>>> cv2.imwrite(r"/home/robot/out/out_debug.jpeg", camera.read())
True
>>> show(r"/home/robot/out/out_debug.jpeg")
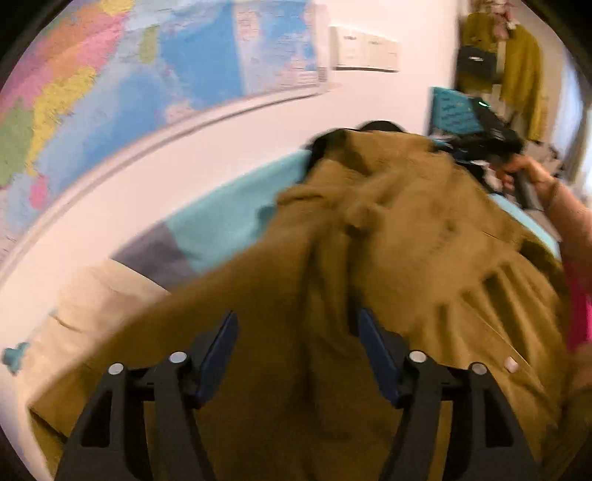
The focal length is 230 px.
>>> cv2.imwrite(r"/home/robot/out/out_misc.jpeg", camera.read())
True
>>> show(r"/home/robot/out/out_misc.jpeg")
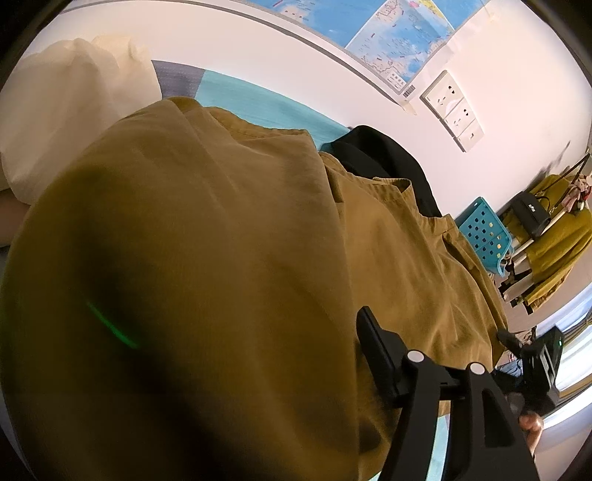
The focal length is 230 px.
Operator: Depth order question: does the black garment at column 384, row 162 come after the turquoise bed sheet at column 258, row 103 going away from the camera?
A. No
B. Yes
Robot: B
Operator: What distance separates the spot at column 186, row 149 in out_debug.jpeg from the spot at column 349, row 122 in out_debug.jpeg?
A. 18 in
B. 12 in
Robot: B
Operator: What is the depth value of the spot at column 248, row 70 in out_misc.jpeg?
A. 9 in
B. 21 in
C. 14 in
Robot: A
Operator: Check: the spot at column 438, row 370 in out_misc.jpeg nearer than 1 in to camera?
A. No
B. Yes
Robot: A
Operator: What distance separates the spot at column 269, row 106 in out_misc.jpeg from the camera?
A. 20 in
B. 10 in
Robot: B
